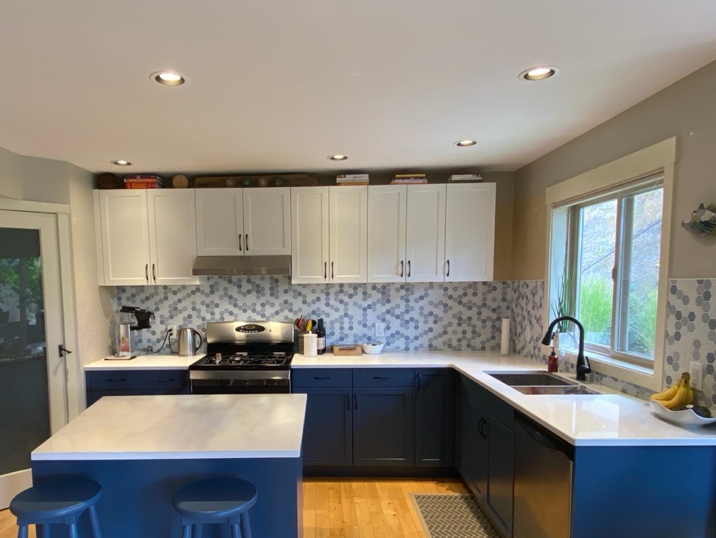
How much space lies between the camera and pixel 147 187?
12.1 ft

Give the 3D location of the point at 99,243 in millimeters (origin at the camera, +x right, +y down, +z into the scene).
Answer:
(-1946, -179, 3628)

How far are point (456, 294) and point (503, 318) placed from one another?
41 cm

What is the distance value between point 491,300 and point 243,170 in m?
2.17

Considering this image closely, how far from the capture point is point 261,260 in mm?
3720

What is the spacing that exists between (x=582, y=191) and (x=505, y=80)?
1.08 m

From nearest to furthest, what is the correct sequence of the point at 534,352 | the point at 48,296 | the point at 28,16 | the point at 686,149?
the point at 28,16 < the point at 686,149 < the point at 48,296 < the point at 534,352

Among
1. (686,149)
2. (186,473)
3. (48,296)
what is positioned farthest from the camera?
(48,296)

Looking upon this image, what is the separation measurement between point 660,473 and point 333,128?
2133 mm

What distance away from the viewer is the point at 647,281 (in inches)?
105

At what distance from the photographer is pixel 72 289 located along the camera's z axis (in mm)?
3198

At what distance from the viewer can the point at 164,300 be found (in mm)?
3955

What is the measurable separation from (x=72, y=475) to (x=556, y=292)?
296 cm

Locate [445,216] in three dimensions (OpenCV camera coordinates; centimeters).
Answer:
(62, -36, 387)

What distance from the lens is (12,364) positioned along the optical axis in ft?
9.61

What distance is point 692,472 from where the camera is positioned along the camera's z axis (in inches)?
75.0

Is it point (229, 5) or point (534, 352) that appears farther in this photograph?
point (534, 352)

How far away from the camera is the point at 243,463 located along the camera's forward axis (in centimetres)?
189

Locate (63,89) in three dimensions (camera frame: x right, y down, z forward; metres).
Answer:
(-1.22, -0.73, 2.05)

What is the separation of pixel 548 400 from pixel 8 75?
105 inches

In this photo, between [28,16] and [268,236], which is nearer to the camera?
[28,16]

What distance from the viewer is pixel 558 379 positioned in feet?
10.1

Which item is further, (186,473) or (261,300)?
(261,300)
